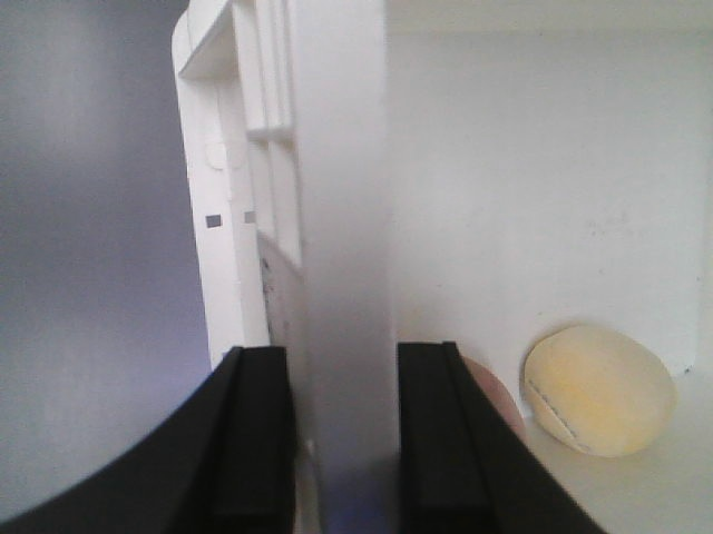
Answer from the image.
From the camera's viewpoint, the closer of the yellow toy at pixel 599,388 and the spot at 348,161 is the spot at 348,161.
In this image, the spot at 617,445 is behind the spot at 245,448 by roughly 237 mm.
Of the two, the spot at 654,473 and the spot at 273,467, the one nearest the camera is the spot at 273,467.
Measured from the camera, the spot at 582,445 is 327 mm away.
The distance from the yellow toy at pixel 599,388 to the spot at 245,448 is 296 mm.
